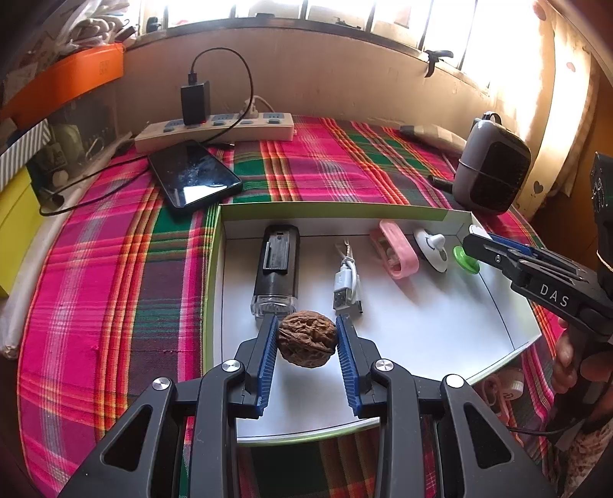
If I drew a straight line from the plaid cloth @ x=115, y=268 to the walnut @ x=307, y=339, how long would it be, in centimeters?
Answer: Best guess: 16.8 cm.
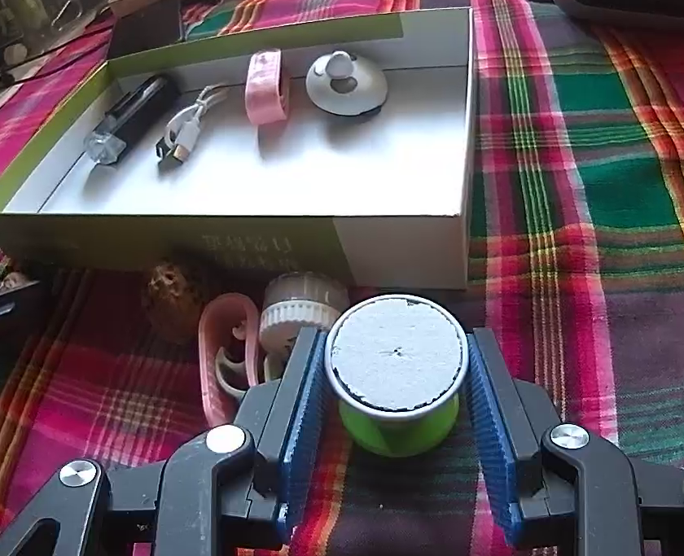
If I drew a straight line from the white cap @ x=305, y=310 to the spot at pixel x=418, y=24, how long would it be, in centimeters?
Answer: Best guess: 17.1 cm.
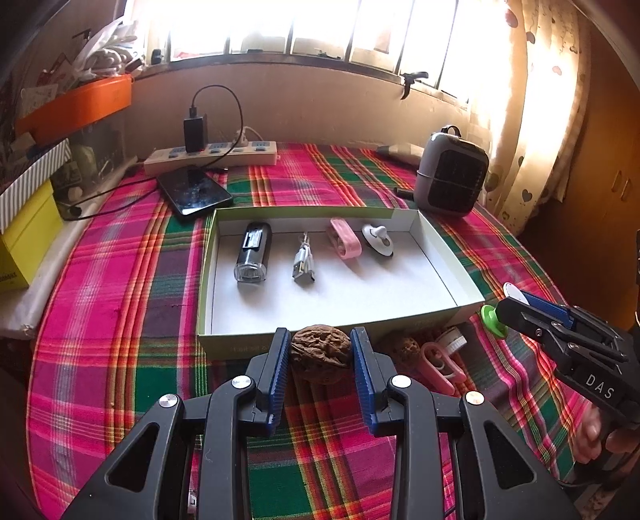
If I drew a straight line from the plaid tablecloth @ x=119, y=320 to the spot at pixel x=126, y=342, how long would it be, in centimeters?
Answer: Best guess: 2.6 cm.
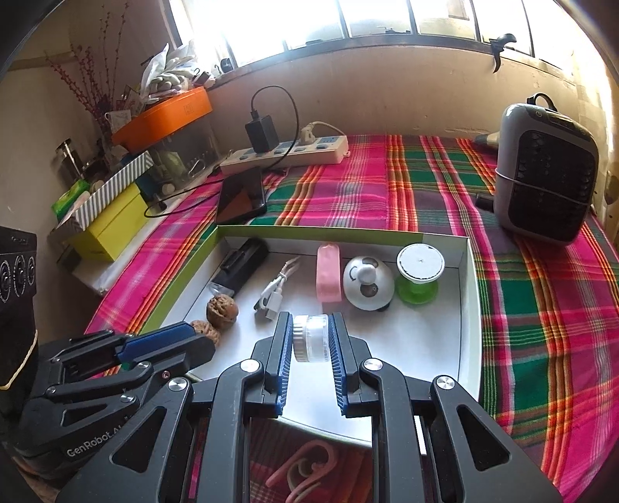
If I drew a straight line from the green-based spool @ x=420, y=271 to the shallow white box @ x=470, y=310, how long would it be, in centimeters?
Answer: Best guess: 4.4 cm.
